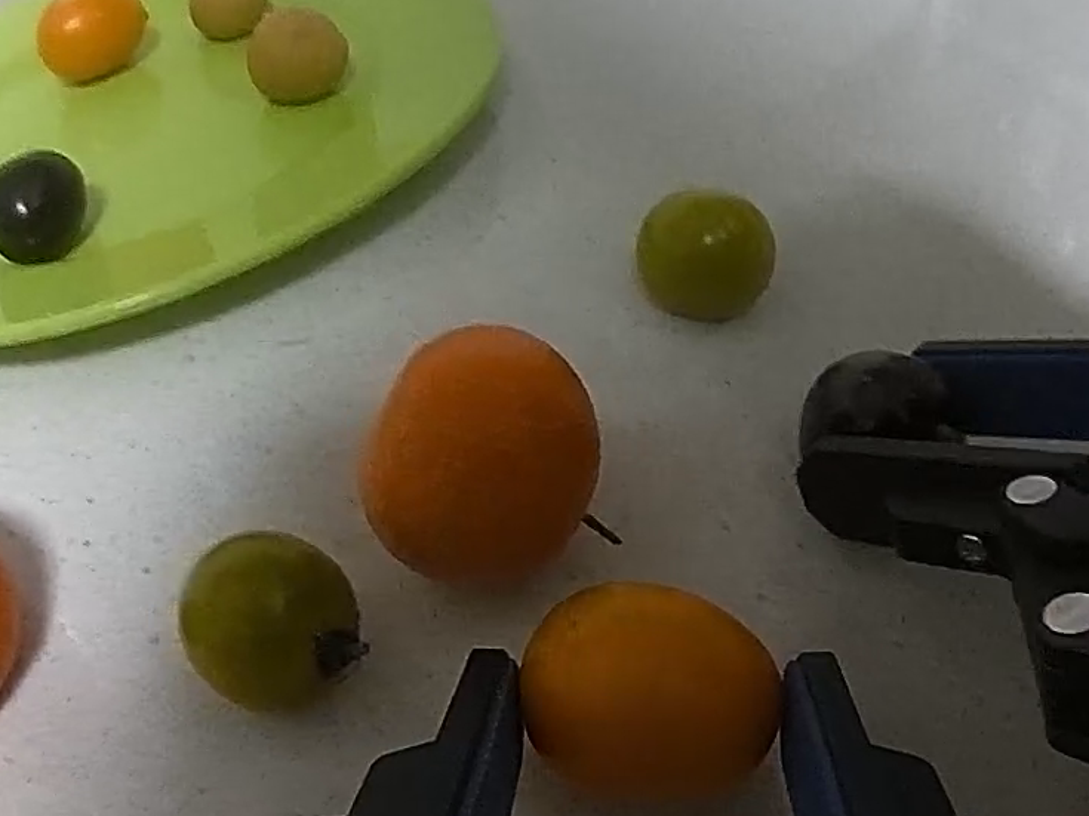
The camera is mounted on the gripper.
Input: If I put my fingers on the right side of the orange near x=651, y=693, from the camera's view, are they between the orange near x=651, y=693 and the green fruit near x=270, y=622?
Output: No.
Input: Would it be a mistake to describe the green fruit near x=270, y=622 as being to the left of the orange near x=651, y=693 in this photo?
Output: No.
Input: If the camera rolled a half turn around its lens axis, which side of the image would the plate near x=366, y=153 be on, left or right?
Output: Right.
